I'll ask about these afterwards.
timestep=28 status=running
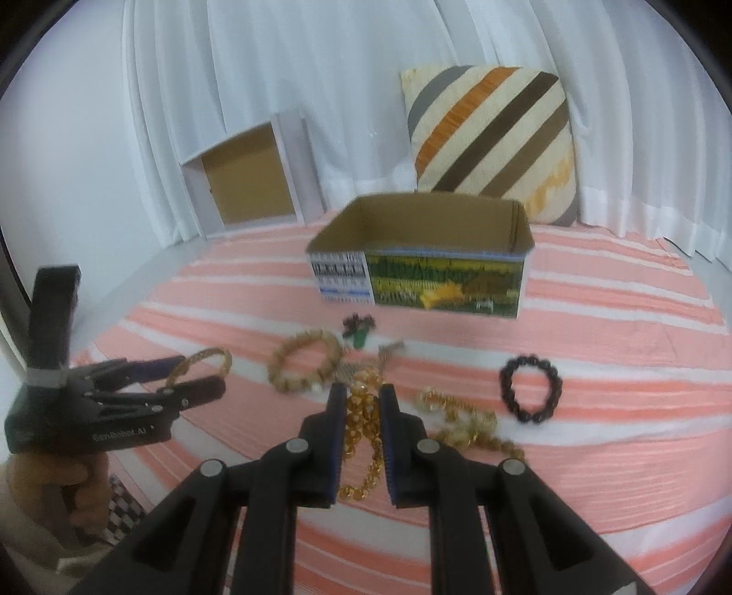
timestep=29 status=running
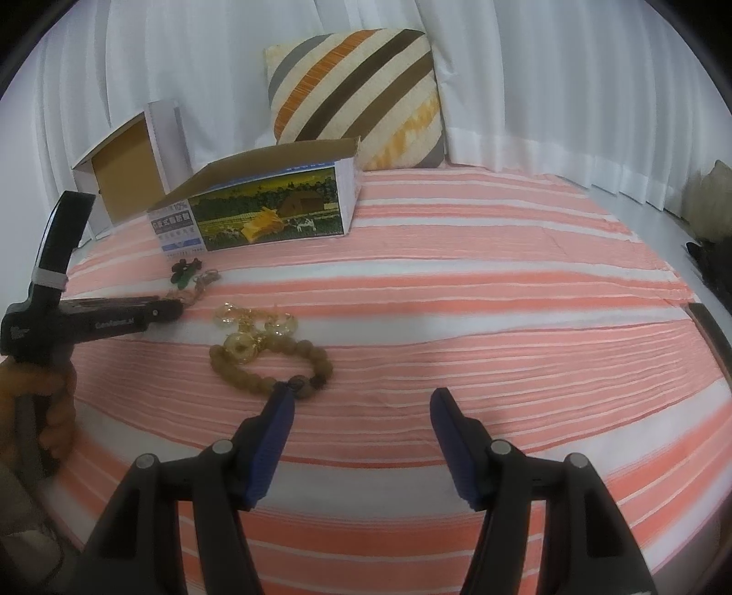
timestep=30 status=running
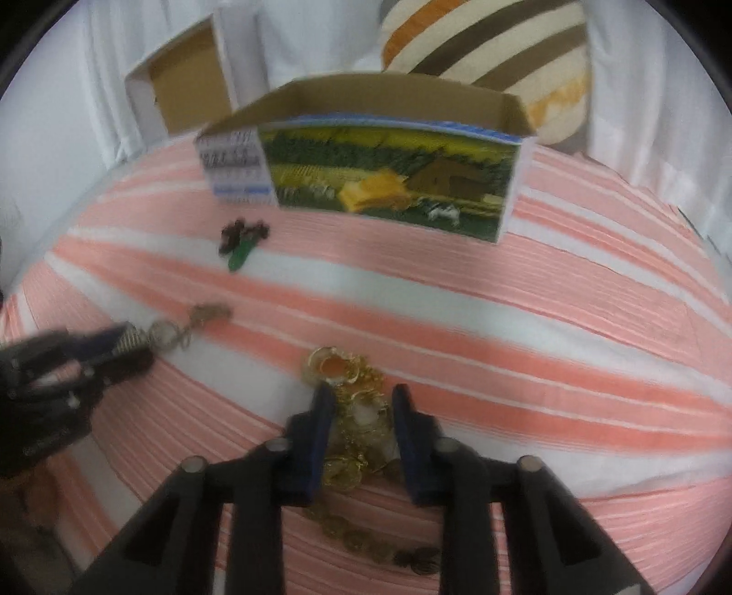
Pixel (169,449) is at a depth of 11.4 cm.
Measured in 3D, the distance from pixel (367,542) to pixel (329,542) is 1.8 cm.
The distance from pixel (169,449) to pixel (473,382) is 16.6 cm.
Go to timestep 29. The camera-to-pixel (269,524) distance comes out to 9.9 cm.
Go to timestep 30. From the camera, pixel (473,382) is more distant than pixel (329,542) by 4.1 cm.
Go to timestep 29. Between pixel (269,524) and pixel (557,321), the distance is 22.7 cm.
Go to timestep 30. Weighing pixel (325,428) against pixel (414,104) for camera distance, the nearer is pixel (325,428).
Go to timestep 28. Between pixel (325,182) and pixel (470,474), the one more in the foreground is pixel (470,474).
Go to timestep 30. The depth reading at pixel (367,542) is 8.6 cm.
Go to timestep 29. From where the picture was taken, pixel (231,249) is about 31.9 cm away.
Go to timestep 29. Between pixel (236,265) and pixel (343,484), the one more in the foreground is pixel (343,484).
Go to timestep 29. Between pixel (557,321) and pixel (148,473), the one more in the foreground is pixel (148,473).
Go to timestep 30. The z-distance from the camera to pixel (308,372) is 13.9 cm.
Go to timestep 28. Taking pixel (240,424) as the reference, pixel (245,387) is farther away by 4.1 cm.
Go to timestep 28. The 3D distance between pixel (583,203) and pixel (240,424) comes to 75.7 cm.
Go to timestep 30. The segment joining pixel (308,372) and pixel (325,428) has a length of 5.1 cm.
